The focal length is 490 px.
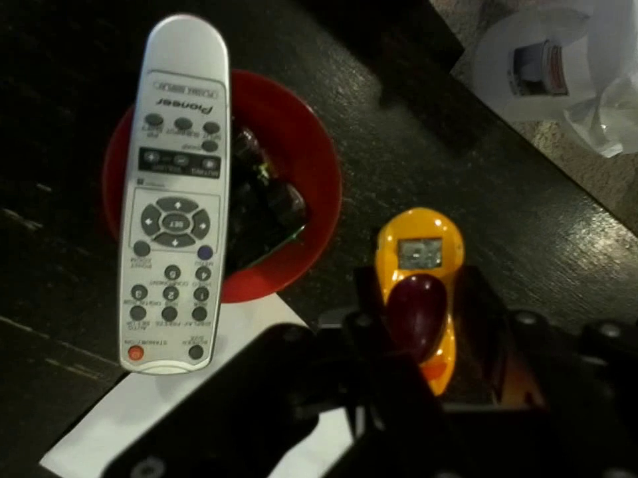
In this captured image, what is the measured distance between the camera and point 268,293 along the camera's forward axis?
0.265 metres

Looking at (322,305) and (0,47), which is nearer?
(0,47)

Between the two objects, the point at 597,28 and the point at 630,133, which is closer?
the point at 597,28

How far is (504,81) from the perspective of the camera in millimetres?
701

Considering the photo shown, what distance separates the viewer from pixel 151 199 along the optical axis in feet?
0.719

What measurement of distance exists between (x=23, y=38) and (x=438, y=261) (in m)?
0.237

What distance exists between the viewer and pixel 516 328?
0.397 feet

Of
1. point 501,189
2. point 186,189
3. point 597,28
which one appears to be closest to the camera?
point 186,189

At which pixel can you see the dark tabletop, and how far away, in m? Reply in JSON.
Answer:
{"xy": [2, 133], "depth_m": 0.258}

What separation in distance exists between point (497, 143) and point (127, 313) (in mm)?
270

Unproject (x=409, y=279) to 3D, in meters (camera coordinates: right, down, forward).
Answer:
(0.033, 0.015, 0.175)

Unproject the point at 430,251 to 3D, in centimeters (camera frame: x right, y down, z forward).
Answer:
(4.0, 0.5, 17.4)

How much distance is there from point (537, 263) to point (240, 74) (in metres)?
0.269

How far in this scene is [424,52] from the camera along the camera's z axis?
1.056 ft

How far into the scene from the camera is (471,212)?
0.351m

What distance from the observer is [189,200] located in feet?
0.733

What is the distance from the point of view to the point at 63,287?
10.96 inches

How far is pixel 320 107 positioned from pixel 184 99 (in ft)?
0.371
